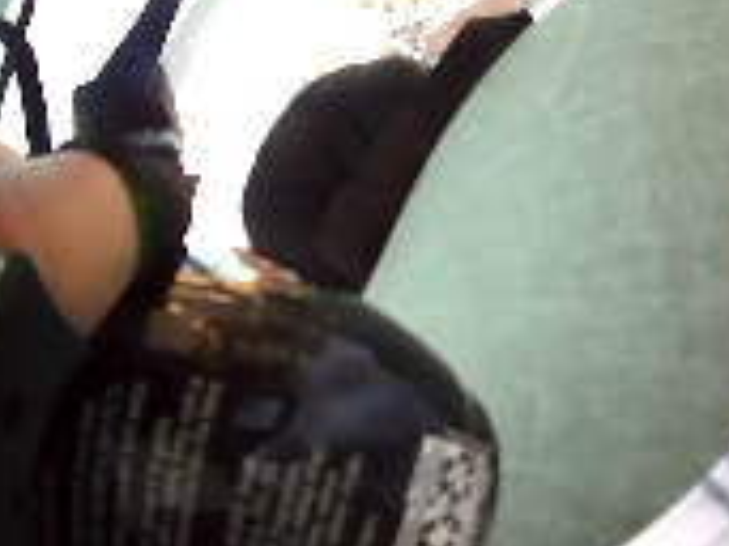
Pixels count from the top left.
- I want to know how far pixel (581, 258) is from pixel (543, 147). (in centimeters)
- Approximately 8.1 centimeters
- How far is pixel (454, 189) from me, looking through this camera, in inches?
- Approximately 8.8 inches
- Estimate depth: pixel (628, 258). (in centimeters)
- Approximately 9.4 centimeters
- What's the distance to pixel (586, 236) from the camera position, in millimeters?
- Approximately 115 millimeters
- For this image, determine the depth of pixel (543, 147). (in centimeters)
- Approximately 15.9 centimeters
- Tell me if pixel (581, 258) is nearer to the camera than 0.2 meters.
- Yes
